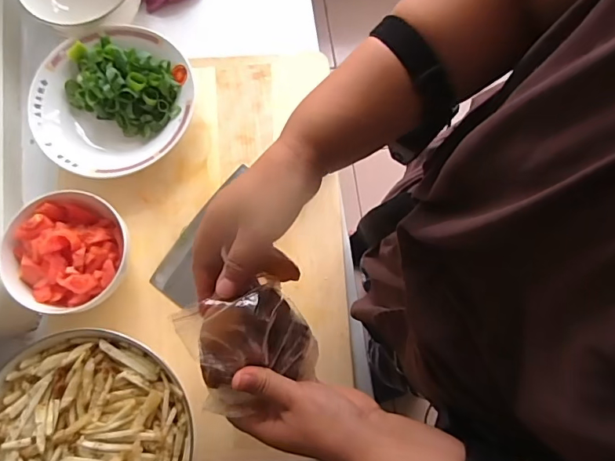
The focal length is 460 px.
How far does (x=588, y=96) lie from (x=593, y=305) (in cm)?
10.0

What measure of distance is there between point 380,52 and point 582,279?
197 mm

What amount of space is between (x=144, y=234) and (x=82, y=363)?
0.558 ft

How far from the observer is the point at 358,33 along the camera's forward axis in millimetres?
1727

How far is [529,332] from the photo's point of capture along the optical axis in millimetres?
294

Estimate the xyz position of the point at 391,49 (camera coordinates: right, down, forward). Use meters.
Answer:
(0.059, -0.127, 0.327)

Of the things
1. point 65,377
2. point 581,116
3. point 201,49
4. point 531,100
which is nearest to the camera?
point 581,116

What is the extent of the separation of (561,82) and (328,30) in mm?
1627

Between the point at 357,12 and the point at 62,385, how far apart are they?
170.7 centimetres

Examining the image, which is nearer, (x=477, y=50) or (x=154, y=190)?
(x=477, y=50)

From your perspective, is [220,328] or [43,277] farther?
[43,277]

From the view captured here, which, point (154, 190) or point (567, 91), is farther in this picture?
point (154, 190)

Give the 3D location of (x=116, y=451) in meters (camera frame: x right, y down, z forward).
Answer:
(-0.175, 0.203, 0.418)

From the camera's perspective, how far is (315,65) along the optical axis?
600 mm

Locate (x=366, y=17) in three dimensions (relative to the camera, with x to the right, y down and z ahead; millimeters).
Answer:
(222, -804, 1757)

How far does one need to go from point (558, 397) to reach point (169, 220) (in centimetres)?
43.2

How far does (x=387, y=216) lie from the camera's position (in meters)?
0.460

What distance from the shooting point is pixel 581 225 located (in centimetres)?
22.8

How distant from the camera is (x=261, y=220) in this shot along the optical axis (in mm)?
337

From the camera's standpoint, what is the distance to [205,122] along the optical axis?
58.9 centimetres

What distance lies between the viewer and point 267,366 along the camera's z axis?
374mm

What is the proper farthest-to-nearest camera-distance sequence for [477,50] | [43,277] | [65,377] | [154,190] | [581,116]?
[154,190] → [43,277] → [65,377] → [477,50] → [581,116]

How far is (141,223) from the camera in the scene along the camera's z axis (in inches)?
21.66
